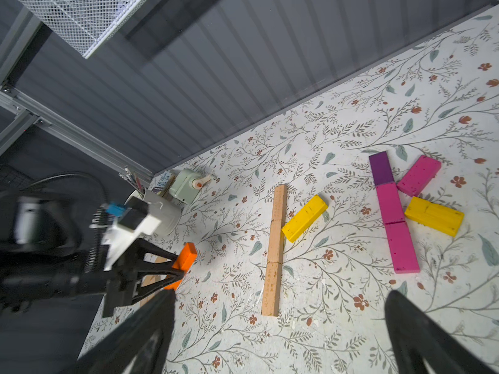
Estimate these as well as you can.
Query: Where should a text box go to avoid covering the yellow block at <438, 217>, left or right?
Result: Left
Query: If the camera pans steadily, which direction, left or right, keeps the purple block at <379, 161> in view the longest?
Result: Right
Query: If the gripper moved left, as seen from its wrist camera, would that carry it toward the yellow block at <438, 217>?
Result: No
